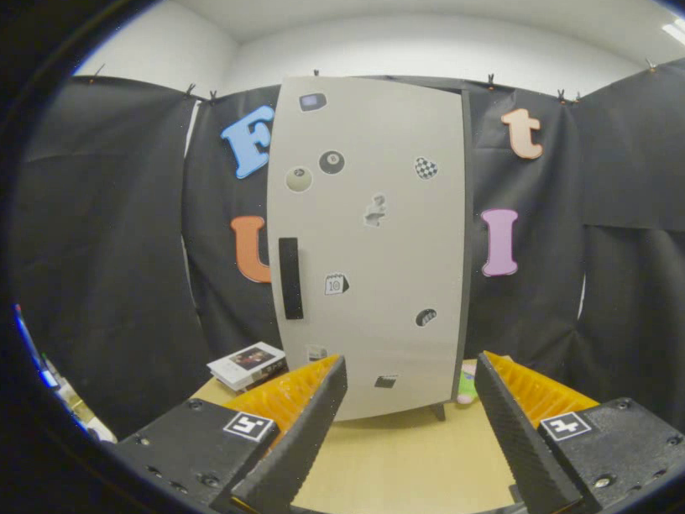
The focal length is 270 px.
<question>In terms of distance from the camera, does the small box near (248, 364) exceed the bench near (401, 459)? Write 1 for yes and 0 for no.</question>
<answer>1</answer>
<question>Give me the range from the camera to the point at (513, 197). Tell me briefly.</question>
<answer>The estimated depth of the point at (513, 197) from the camera is 95.1 cm.</answer>
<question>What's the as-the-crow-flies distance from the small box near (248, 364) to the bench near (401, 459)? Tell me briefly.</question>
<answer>distance from the small box near (248, 364) to the bench near (401, 459) is roughly 56.5 cm</answer>
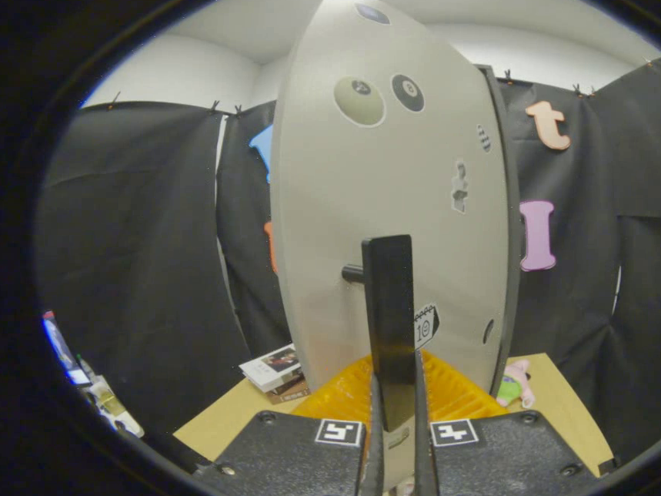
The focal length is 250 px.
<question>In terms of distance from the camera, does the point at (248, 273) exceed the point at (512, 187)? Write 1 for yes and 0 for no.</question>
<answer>1</answer>
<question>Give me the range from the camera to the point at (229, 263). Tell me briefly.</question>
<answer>The estimated depth of the point at (229, 263) from the camera is 118.1 cm.</answer>
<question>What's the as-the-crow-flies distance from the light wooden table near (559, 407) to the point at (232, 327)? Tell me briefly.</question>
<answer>distance from the light wooden table near (559, 407) to the point at (232, 327) is roughly 139.4 cm</answer>
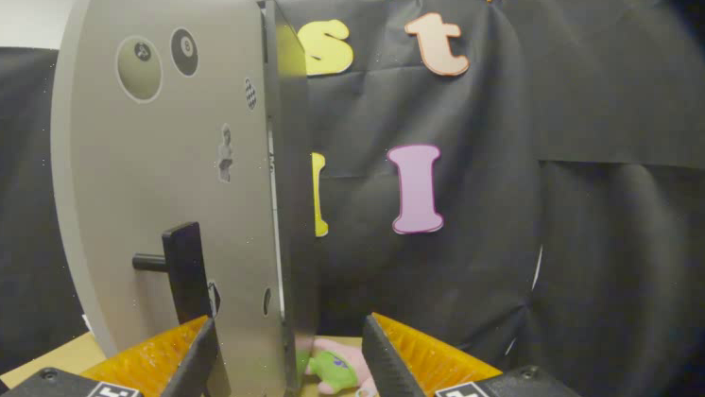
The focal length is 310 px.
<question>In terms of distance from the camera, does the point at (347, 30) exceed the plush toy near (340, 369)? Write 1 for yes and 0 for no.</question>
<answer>1</answer>
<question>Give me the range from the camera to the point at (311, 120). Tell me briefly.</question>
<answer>The estimated depth of the point at (311, 120) from the camera is 98.2 cm.</answer>
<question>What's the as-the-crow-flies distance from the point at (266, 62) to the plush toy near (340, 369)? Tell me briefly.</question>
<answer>distance from the point at (266, 62) to the plush toy near (340, 369) is roughly 73.3 cm</answer>
